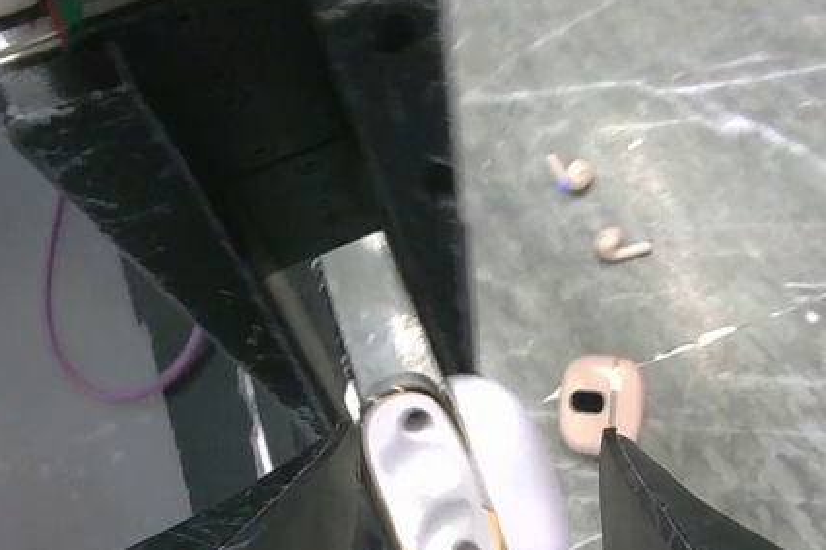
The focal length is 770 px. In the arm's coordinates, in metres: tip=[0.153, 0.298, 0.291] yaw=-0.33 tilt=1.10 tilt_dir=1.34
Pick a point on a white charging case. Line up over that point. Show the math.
White charging case: pixel (463, 479)
Spot straight below the gripper: (486, 457)
Gap right in the picture: about -0.008 m
Gap up in the picture: about -0.004 m
Picture right, in the arm's axes = (cos(yaw), sin(yaw)) = (cos(-0.33), sin(-0.33)) = (0.946, -0.324)
Picture up, in the arm's axes = (-sin(yaw), cos(yaw)) = (0.324, 0.946)
Move = gap right * picture right + gap up * picture up = -0.008 * (0.946, -0.324) + (-0.004) * (0.324, 0.946) = (-0.009, -0.001) m
Goal = tip + move = (0.153, 0.298) + (-0.009, -0.001) = (0.144, 0.297) m
Length of the move = sqrt((-0.009)^2 + (-0.001)^2) = 0.009 m
Lined up already (within 0.02 m)? 0.009 < 0.02, so yes
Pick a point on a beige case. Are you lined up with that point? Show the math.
Beige case: pixel (601, 385)
Spot straight below the gripper: (486, 457)
Gap right in the picture: about 0.006 m
Gap up in the picture: about 0.059 m
Picture right, in the arm's axes = (cos(yaw), sin(yaw)) = (cos(-0.33), sin(-0.33)) = (0.946, -0.324)
Picture up, in the arm's axes = (-sin(yaw), cos(yaw)) = (0.324, 0.946)
Move = gap right * picture right + gap up * picture up = 0.006 * (0.946, -0.324) + 0.059 * (0.324, 0.946) = (0.025, 0.054) m
Goal = tip + move = (0.153, 0.298) + (0.025, 0.054) = (0.178, 0.352) m
Length of the move = sqrt(0.025^2 + 0.054^2) = 0.060 m
Lined up (within 0.02 m)? 0.060 >= 0.02, so no
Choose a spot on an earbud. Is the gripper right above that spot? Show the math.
Earbud: pixel (611, 249)
Spot straight below the gripper: (486, 457)
Gap right in the picture: about 0.012 m
Gap up in the picture: about 0.140 m
Picture right, in the arm's axes = (cos(yaw), sin(yaw)) = (cos(-0.33), sin(-0.33)) = (0.946, -0.324)
Picture up, in the arm's axes = (-sin(yaw), cos(yaw)) = (0.324, 0.946)
Move = gap right * picture right + gap up * picture up = 0.012 * (0.946, -0.324) + 0.140 * (0.324, 0.946) = (0.057, 0.129) m
Goal = tip + move = (0.153, 0.298) + (0.057, 0.129) = (0.210, 0.427) m
Length of the move = sqrt(0.057^2 + 0.129^2) = 0.141 m
Lined up (within 0.02 m)? 0.141 >= 0.02, so no
